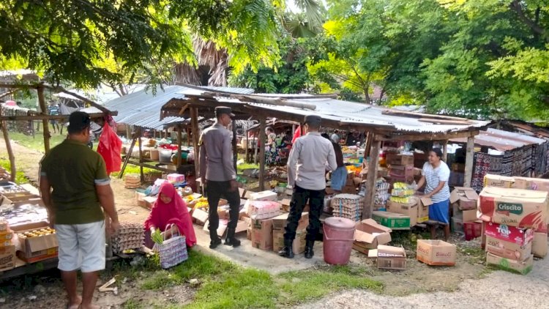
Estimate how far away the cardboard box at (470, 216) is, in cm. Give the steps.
Endpoints: (462, 216), (477, 216)
Real span ≈ 30.0 cm
Span in the image = 477 − 462 = 15 px
Focal length ≈ 390 px
Distance = focal length × real span / span in the image = 390 × 30.0 / 15 = 780.0 cm
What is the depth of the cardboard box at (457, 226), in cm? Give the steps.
Endpoints: (457, 217), (457, 232)
Real span ≈ 31.0 cm
Span in the image = 232 − 217 = 15 px
Distance = focal length × real span / span in the image = 390 × 31.0 / 15 = 806.0 cm
